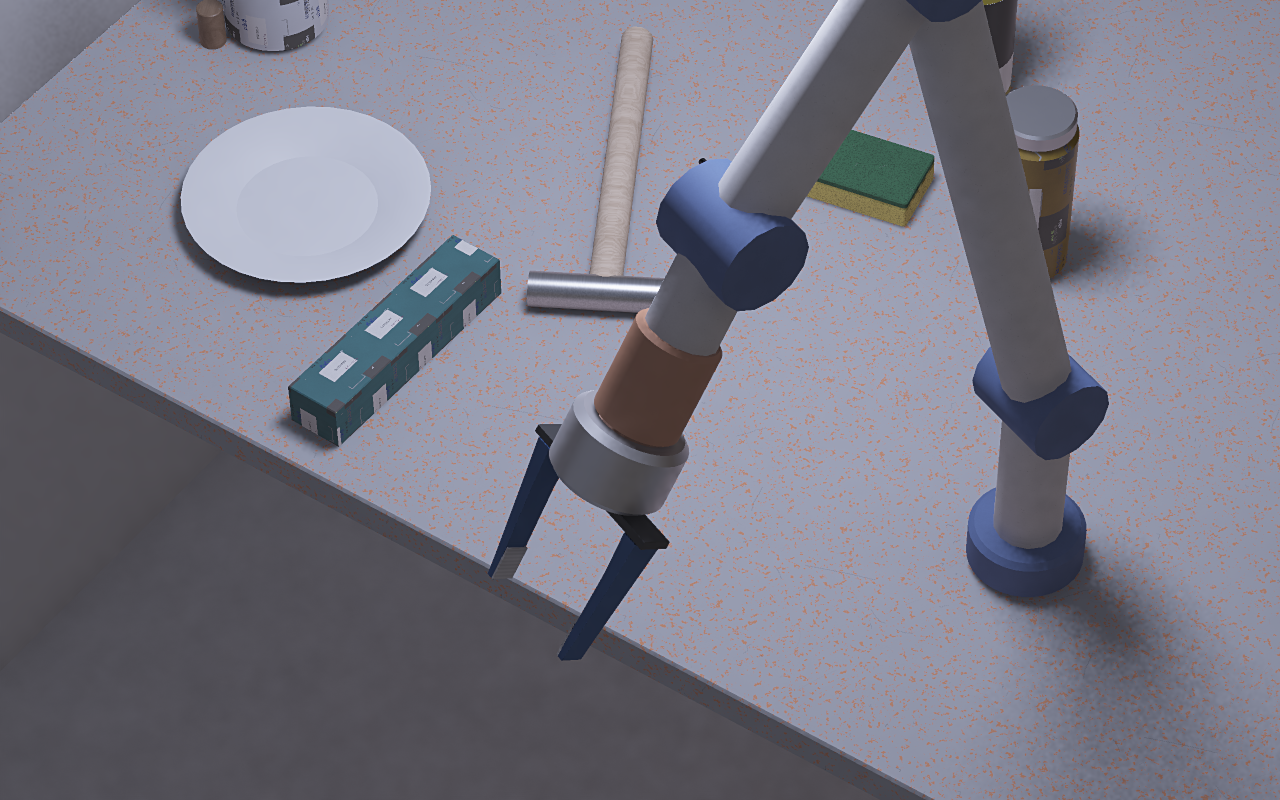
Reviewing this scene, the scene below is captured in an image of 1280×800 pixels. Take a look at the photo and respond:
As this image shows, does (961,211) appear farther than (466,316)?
No

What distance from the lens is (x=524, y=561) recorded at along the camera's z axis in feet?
8.760

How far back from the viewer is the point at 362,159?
9.612ft

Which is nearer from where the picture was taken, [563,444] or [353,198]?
[563,444]

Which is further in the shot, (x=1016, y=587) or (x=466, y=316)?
(x=466, y=316)

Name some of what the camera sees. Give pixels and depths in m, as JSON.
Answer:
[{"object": "cylinder", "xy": [211, 24], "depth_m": 3.005}, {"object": "plate", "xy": [305, 194], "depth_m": 2.909}]

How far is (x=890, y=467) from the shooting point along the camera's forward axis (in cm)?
272.5

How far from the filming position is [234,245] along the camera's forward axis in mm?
2864

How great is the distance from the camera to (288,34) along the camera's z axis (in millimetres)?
3004

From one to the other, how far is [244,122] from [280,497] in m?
0.929

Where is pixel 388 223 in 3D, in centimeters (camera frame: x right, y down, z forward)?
(-18.7, -13.1, 287.9)

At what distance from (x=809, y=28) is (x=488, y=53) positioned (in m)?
0.253

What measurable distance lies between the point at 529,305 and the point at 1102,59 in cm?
51.6

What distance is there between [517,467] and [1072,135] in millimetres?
459

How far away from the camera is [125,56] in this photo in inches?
118.92

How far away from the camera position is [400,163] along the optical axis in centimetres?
291.7

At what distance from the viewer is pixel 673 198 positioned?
7.344ft

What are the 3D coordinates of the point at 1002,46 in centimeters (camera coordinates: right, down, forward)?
(27.3, -26.7, 291.6)
